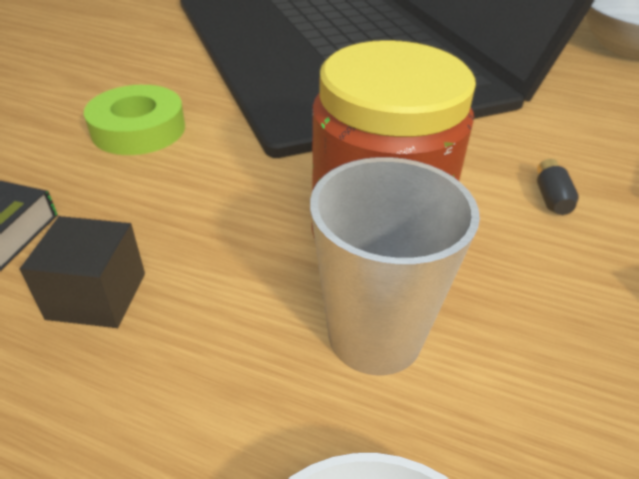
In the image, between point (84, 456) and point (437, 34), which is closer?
point (84, 456)

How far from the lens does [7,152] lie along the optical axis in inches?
14.98

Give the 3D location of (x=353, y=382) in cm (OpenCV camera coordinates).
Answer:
(1.6, 6.5, 25.0)

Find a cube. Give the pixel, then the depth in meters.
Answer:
(85, 271), 0.246 meters

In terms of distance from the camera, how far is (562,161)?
38.7cm

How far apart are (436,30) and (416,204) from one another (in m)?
0.339

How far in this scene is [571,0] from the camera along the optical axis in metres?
0.400

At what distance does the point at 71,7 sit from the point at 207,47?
198 millimetres

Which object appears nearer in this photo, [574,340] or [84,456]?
[84,456]

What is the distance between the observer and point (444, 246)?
23.7 cm

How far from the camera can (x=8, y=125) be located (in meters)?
0.407

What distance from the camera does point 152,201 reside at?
34.4 centimetres

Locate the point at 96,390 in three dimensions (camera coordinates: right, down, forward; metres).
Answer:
(-0.099, 0.067, 0.244)

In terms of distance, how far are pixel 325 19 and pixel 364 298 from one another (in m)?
0.409

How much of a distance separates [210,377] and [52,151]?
22.7 cm

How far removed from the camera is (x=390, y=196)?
246 millimetres

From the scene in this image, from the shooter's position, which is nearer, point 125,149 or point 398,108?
point 398,108

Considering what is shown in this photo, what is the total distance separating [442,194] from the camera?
0.232 meters

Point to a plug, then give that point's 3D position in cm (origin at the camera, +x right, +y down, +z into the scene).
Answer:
(556, 188), at (14.4, -3.1, 33.3)
